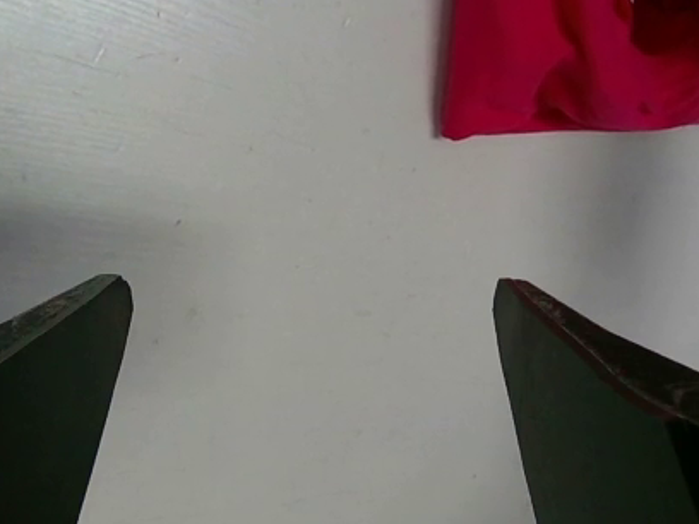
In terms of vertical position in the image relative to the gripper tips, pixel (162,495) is further down.
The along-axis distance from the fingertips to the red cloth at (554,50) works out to 0.191m.
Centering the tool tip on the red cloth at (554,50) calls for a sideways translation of 0.112m right.
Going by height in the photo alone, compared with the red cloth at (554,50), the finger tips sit lower.
